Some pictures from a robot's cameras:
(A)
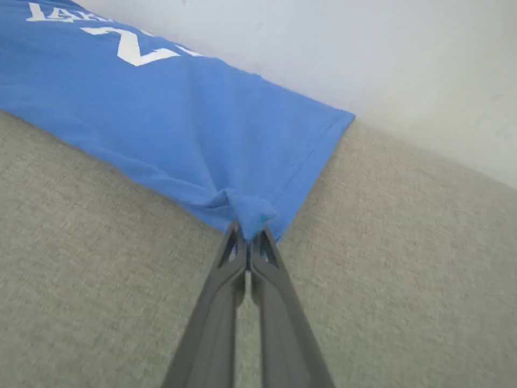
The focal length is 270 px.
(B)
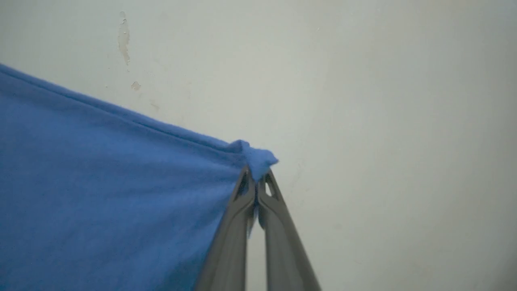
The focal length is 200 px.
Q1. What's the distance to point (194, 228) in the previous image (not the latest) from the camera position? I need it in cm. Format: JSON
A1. {"estimate_cm": 15.5}

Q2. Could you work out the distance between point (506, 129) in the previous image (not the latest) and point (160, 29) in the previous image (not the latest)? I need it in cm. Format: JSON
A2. {"estimate_cm": 47.6}

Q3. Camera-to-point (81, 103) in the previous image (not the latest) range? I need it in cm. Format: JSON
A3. {"estimate_cm": 18.5}

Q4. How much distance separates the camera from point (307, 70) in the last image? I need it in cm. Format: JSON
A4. {"estimate_cm": 35.2}

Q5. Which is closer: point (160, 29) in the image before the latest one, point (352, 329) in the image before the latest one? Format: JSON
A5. {"estimate": "point (352, 329) in the image before the latest one"}

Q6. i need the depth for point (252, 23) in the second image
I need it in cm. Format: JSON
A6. {"estimate_cm": 34.9}

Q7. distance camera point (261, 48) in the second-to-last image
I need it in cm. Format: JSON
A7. {"estimate_cm": 34.9}

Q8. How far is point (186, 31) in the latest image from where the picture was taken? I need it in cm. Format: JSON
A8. {"estimate_cm": 35.8}

